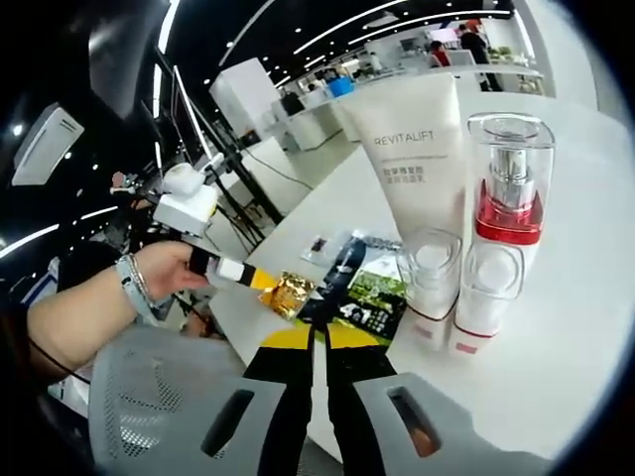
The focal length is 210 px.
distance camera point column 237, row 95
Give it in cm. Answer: 308.0 cm
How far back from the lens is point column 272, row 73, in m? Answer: 3.655 m
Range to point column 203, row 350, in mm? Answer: 215 mm
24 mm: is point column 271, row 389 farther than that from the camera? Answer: Yep
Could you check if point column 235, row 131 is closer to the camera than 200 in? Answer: Yep
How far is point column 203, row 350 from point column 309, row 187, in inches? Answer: 86.6 in
